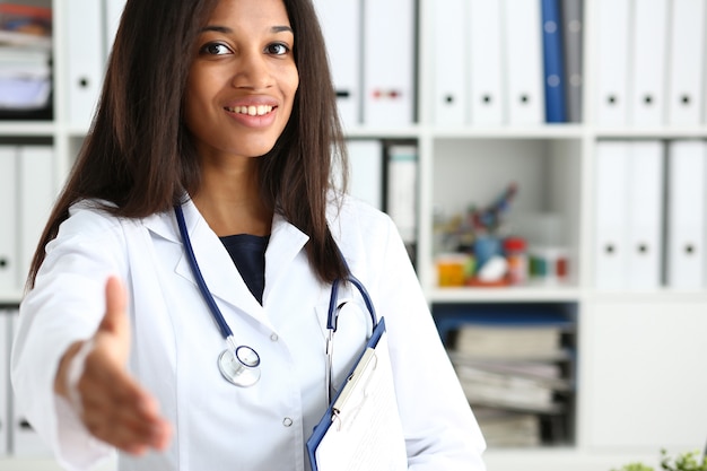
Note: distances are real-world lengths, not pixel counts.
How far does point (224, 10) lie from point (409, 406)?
60 cm

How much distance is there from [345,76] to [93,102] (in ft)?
2.14

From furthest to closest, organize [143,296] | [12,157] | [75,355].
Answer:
[12,157] > [143,296] > [75,355]

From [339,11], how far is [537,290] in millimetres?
901

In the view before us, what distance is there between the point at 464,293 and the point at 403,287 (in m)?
1.16

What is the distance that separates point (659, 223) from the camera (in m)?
2.43

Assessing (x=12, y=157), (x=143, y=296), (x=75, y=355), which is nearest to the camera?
(x=75, y=355)

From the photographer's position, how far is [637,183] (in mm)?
2410

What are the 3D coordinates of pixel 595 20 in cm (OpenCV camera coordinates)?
(63, -56, 236)

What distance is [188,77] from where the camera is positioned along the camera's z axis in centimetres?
120

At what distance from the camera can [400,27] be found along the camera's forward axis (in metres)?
2.35

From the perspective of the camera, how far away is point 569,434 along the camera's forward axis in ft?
8.32

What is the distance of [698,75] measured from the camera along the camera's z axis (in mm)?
2398

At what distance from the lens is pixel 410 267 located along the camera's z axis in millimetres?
1334

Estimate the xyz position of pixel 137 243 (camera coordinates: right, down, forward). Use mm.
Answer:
(-274, 10, 1155)

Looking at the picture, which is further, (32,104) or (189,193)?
(32,104)

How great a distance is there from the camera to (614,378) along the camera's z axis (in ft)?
8.07

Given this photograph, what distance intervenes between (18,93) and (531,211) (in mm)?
1483

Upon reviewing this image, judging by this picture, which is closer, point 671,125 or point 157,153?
point 157,153

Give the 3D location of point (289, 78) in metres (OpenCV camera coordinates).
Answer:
(-0.09, -0.21, 1.24)

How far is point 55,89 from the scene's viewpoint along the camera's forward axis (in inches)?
91.4

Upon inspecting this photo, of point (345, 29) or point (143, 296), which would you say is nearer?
point (143, 296)

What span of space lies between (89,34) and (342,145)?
45.7 inches
